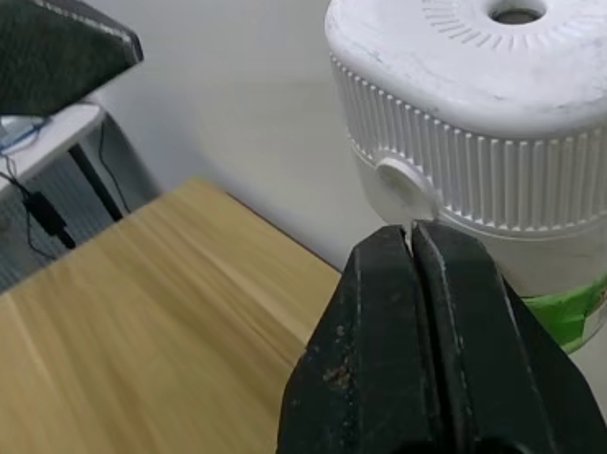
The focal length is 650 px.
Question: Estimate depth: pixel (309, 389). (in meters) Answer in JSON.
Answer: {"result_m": 0.068}

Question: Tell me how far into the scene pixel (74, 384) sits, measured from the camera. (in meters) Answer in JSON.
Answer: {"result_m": 0.446}

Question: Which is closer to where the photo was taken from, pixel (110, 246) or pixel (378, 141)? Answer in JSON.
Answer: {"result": "pixel (378, 141)"}

